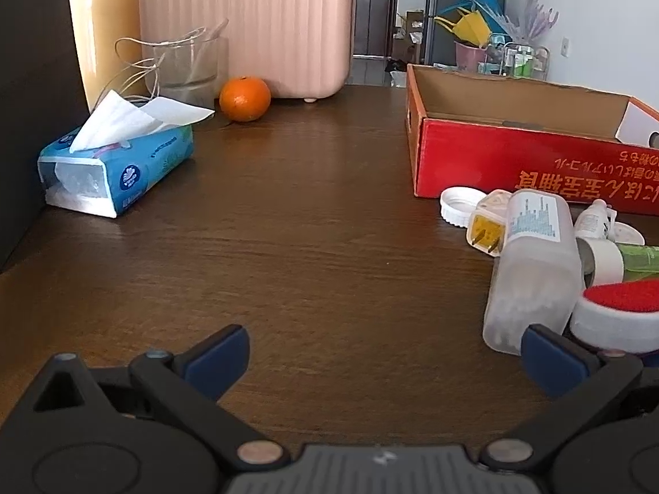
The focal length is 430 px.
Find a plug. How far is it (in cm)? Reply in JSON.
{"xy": [490, 223], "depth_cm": 28.9}
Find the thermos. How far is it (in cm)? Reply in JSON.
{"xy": [104, 9], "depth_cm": 46.4}
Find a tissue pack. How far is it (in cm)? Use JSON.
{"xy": [116, 169], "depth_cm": 29.0}
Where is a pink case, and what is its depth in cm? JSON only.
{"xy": [253, 15], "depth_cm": 48.9}
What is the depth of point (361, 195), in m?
0.36
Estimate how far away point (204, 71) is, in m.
0.48
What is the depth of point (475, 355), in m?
0.22
